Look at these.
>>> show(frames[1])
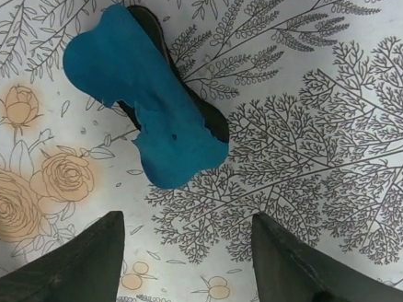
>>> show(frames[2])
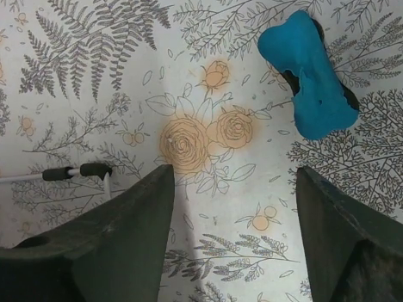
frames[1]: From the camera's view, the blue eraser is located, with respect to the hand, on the left.
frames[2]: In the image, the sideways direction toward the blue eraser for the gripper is right.
